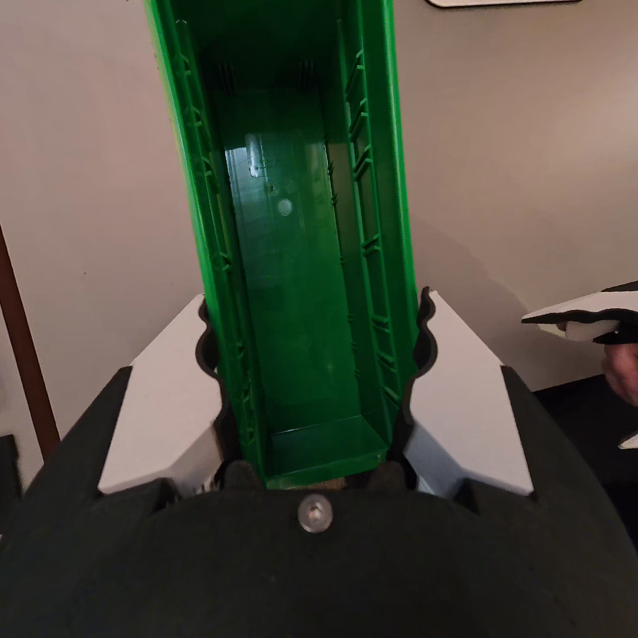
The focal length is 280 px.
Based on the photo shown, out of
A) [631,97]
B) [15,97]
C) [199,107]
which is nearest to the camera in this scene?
[199,107]

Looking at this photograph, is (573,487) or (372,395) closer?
(573,487)

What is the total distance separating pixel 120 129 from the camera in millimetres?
269

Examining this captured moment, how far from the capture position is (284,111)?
0.21m

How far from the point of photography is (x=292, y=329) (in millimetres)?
220

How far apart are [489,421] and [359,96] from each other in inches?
7.01

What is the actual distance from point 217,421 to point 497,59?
1.541 feet

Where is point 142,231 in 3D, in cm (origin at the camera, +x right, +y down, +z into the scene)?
(-17.5, -8.7, 27.8)

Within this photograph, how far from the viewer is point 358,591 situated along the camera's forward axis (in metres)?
0.04

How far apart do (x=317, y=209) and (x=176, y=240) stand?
0.16m

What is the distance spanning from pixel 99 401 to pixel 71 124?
330 millimetres

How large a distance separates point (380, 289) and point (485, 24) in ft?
1.24

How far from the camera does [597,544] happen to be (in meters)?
0.05

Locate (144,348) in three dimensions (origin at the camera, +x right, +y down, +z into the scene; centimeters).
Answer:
(-17.9, 2.9, 28.6)

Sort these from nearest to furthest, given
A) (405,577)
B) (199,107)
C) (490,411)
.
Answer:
1. (405,577)
2. (490,411)
3. (199,107)

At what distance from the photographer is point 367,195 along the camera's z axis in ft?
0.55

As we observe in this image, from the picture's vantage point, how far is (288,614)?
0.129 feet

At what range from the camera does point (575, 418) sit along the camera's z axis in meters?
0.38

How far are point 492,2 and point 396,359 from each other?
430mm

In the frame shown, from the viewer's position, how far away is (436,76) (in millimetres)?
313

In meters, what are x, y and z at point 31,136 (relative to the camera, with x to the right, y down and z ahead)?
(-0.267, -0.170, 0.258)

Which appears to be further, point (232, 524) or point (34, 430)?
point (34, 430)
